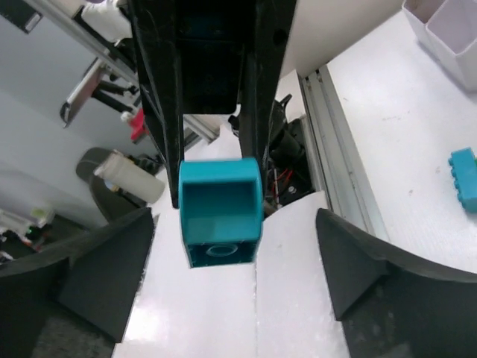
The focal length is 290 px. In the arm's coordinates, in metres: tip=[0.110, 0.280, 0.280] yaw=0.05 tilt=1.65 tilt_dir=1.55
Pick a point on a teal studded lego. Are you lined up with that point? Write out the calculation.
Teal studded lego: pixel (220, 201)
Spot straight below the gripper: (414, 342)
Error right in the picture ~ 0.018 m, after correcting for the viewing angle (in raw pixels, the point is left of the landing spot)
Error up in the picture ~ -0.018 m, after correcting for the viewing angle (in raw pixels, the point is above the landing spot)
Picture right, in the arm's axes = (cos(yaw), sin(yaw)) = (cos(0.05), sin(0.05)) = (0.999, 0.050)
Picture up, in the arm's axes = (-sin(yaw), cos(yaw)) = (-0.050, 0.999)
Move = error right * picture right + error up * picture up = 0.018 * (0.999, 0.050) + (-0.018) * (-0.050, 0.999) = (0.019, -0.017) m
New position = tip + move = (0.110, 0.280) + (0.019, -0.017) = (0.129, 0.263) m
Distance to move = sqrt(0.019**2 + (-0.017)**2) = 0.025 m
Lined up (within 0.02 m)? 0.025 >= 0.02, so no
